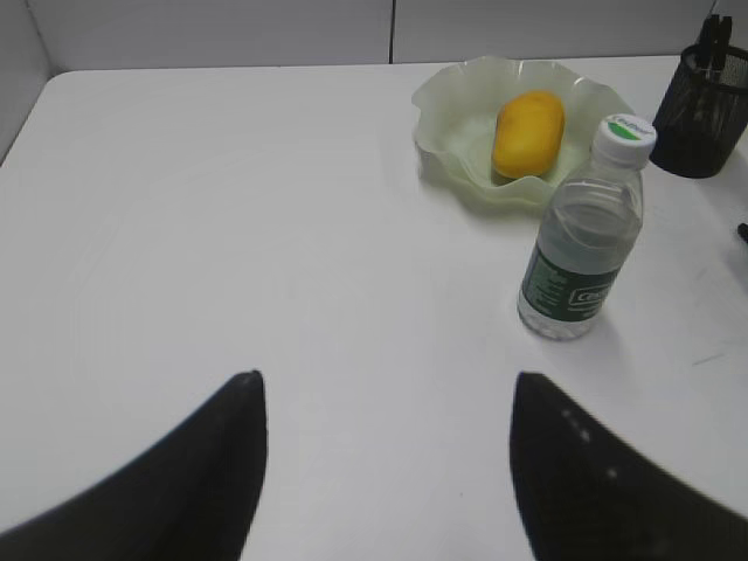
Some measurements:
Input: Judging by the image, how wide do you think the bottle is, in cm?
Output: 5.7 centimetres.
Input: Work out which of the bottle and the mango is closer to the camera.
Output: The bottle.
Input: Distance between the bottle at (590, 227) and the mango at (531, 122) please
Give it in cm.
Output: 21.3 centimetres.
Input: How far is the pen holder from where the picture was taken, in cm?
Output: 53.1 centimetres.
